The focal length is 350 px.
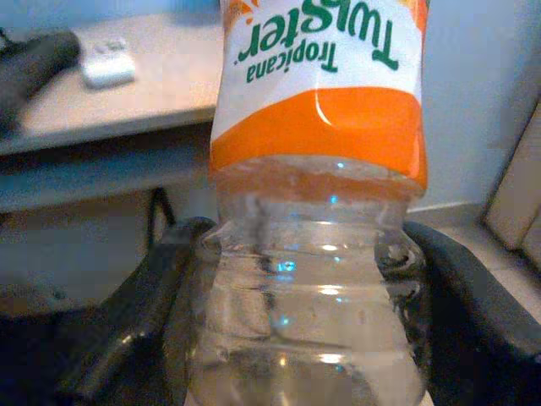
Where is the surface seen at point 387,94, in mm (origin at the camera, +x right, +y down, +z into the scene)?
(22, -21, 67)

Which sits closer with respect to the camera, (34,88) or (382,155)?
(382,155)

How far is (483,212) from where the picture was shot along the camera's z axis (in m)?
1.001

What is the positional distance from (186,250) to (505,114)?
99.2 centimetres

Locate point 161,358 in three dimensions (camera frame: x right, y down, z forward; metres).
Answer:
(-0.020, 0.027, 0.060)

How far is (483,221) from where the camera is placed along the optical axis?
1.029m

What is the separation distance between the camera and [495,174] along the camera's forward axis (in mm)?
923

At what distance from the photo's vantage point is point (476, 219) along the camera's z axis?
1.039 m

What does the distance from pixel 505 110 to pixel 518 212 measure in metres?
0.262

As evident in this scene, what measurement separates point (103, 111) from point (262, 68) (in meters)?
0.264

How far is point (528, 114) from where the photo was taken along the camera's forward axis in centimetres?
83.4

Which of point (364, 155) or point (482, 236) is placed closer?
point (364, 155)

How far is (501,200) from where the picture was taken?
91.2 cm

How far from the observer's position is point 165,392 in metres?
0.066

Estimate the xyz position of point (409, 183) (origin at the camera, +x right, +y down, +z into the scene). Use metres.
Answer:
(0.027, -0.004, 0.069)

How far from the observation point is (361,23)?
0.067 meters

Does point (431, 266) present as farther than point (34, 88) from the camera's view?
No

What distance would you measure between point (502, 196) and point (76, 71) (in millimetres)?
991

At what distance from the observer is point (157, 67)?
35.4cm

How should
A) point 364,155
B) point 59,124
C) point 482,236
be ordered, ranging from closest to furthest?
point 364,155
point 59,124
point 482,236

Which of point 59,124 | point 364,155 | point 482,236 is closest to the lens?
point 364,155

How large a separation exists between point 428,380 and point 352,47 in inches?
2.68

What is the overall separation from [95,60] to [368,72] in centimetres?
34.4
